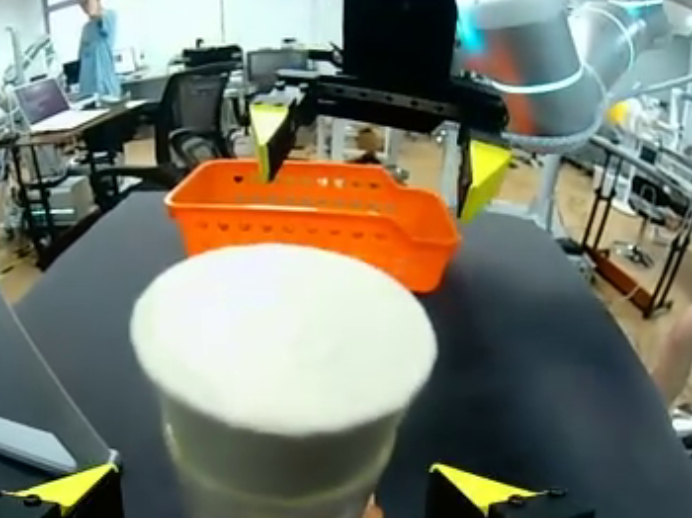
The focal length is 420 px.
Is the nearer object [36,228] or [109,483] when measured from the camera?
[109,483]

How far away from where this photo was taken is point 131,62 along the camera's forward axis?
176.91 inches

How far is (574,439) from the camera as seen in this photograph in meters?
0.278

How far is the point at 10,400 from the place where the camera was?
0.812ft

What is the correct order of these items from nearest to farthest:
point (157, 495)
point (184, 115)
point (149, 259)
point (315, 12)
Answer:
point (157, 495), point (149, 259), point (184, 115), point (315, 12)

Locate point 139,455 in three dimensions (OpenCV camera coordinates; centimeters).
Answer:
(-13.5, 13.0, 23.3)

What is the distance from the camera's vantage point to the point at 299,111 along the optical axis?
0.237 m

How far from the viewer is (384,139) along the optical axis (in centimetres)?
377.8

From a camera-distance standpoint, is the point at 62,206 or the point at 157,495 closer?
the point at 157,495

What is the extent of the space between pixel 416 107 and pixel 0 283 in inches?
91.36

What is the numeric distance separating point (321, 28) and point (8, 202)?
3849 millimetres

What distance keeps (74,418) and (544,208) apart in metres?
2.493

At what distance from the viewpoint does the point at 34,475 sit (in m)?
0.197

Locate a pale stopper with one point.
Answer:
(281, 343)

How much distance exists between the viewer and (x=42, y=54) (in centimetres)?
259.4

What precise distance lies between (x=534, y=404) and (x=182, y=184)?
0.400m

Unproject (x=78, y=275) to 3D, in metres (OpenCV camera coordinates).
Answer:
(-0.306, 0.012, 0.414)

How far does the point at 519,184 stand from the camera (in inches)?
139.02
